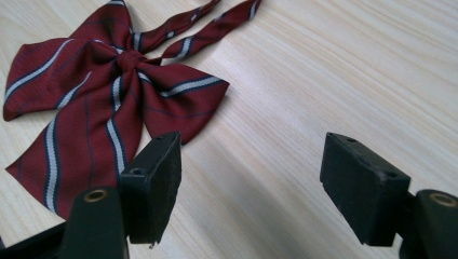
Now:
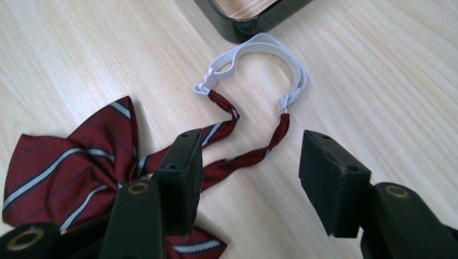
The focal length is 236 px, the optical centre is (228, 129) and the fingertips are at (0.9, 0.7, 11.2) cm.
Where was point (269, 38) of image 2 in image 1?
out of view
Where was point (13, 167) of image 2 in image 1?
[13, 67]
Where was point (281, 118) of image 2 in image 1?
out of view
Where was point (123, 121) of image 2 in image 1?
[120, 10]
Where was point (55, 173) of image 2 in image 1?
[54, 62]
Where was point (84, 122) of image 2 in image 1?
[83, 23]
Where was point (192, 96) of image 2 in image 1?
out of view
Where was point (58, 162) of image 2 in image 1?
[57, 53]
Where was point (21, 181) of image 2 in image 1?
[20, 76]
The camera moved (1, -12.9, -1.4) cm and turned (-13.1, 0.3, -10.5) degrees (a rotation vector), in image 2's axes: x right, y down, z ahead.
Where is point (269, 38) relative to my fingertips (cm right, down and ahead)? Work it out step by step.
In image 1: out of view, so can't triangulate
Depth by eye ~ 16.6 cm
Right of the camera = (x - centre x) * depth / focal length = (269 - 228) * 16.6 / 236 = 2.9 cm
Down from the camera = (y - centre y) * depth / focal length = (38 - 129) * 16.6 / 236 = -6.4 cm
Offset = (right, down, depth) - fingertips = (2.9, -6.4, 16.6) - (0.9, 0.7, 11.2) = (2.0, -7.1, 5.4) cm
If I closed now, would that point be between the fingertips? no
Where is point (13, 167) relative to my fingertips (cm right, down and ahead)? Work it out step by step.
In image 1: (13, 67)
Lens distortion: small
Without the rotation = (13, 67) rotated by (13.1, -0.3, 10.5) degrees = (8, -41)
Parallax in y = -41 - 167 = -208 px
Pixels from centre = -41 - 129 = -170 px
Depth = (focal length * move down - pixels from centre * move ahead) / parallax = (236 * (-12.9) - (-170) * (-1.4)) / (-208) = (-3044.4 - 238) / (-208) = -3282.4 / (-208) = 15.8 cm
Right of the camera ~ -14.6 cm
Down from the camera ~ 2.6 cm
Offset = (right, down, depth) - fingertips = (-14.6, 2.6, 15.8) - (0.9, 0.7, 11.2) = (-15.5, 1.9, 4.6) cm
If I closed now, would that point be between the fingertips? no
